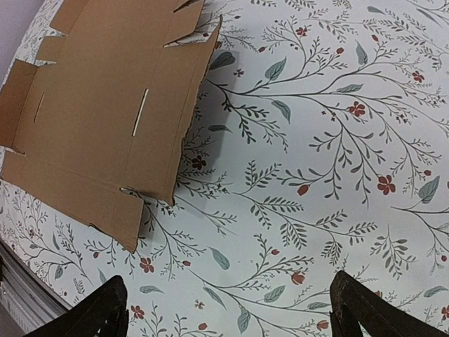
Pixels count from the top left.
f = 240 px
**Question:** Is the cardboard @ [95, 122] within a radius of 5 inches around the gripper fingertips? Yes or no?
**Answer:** no

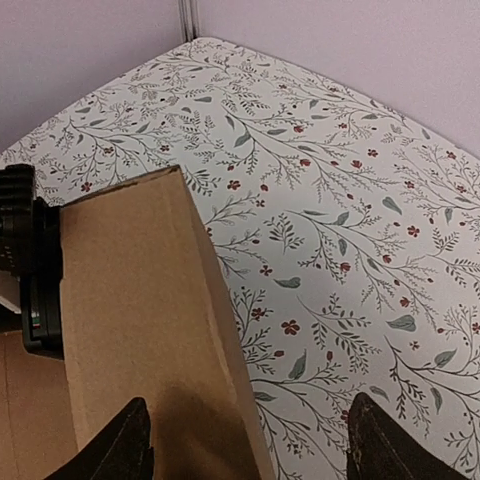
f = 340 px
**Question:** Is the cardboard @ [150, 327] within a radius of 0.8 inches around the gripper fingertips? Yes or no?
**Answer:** no

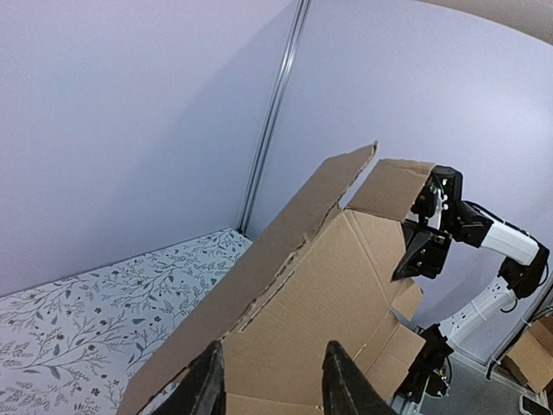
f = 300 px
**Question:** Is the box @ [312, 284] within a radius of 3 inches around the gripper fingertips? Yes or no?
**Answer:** no

